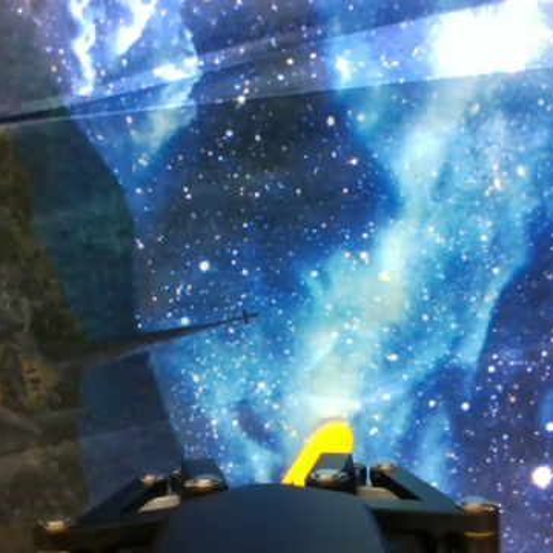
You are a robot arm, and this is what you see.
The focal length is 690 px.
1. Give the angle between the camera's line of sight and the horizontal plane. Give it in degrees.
88°
